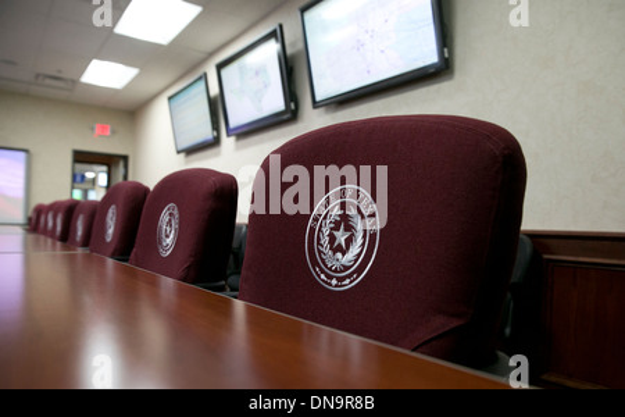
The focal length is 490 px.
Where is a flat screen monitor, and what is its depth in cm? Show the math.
Position in the image: (257, 85)
Edge pixels: (245, 132), (278, 25)
Apparent span = √((278 − 245)² + (132 − 25)²) = 112 px
Real span ≈ 91.8 cm
Depth = focal length × real span / apparent span = 490 × 91.8 / 112 = 401.6 cm
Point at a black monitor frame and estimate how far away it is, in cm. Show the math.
Position in the image: (284, 81)
Edge pixels: (250, 131), (279, 24)
Apparent span = √((279 − 250)² + (131 − 24)²) = 111 px
Real span ≈ 84.5 cm
Depth = focal length × real span / apparent span = 490 × 84.5 / 111 = 373.0 cm
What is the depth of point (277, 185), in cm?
144.4
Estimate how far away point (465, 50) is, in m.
2.703
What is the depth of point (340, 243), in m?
1.305
